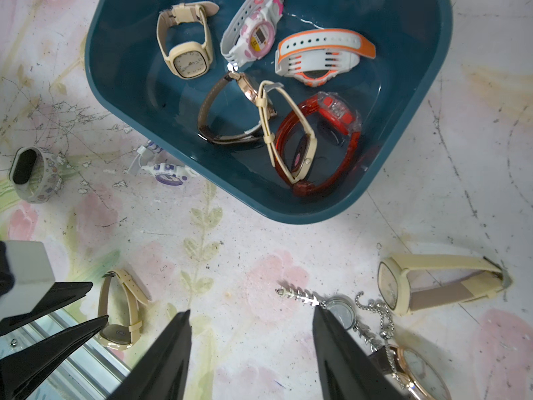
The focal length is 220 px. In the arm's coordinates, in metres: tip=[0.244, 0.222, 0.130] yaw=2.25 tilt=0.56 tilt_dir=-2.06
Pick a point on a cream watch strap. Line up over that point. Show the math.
Cream watch strap: pixel (134, 295)
Where the gripper would land: (282, 260)
Offset right in the picture ≈ -0.155 m
Offset up in the picture ≈ -0.041 m
Picture right, in the arm's axes = (cos(yaw), sin(yaw)) = (cos(2.25), sin(2.25)) = (-0.628, 0.778)
Picture up, in the arm's axes = (-sin(yaw), cos(yaw)) = (-0.778, -0.628)
Move = offset right * picture right + offset up * picture up = -0.155 * (-0.628, 0.778) + (-0.041) * (-0.778, -0.628) = (0.129, -0.095) m
Goal = tip + move = (0.244, 0.222) + (0.129, -0.095) = (0.373, 0.127) m
Distance to move = sqrt(0.129^2 + (-0.095)^2) = 0.160 m
Lined up before the move (within 0.02 m)? 0.160 >= 0.02, so no
